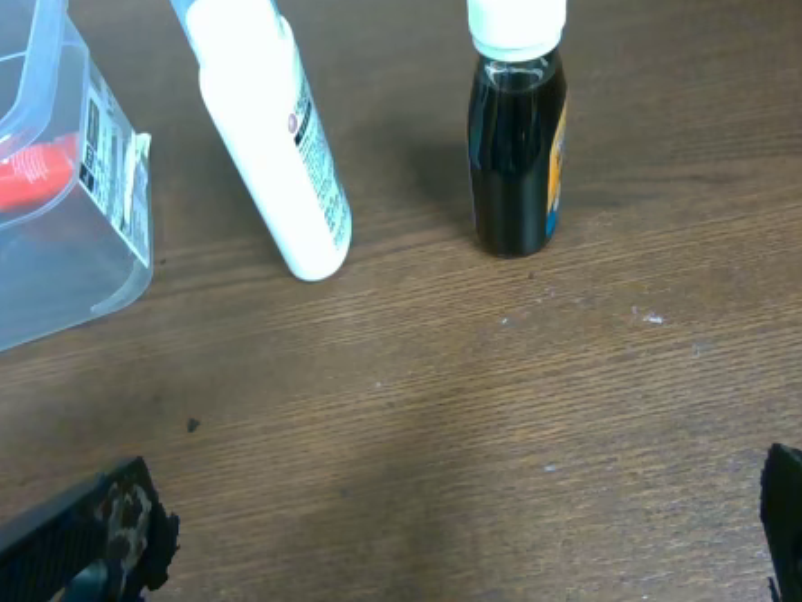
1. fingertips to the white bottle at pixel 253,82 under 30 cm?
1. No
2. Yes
2
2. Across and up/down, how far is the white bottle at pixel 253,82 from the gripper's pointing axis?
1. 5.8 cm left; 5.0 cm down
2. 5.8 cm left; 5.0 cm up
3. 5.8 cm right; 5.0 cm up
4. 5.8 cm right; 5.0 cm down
2
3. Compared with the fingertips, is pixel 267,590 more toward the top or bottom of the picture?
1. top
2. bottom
2
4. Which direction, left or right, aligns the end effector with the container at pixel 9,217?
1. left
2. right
1
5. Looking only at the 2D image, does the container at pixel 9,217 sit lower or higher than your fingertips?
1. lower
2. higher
2
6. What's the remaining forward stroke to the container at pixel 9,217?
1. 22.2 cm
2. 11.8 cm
2
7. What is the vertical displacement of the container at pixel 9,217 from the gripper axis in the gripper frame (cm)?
0.6 cm up
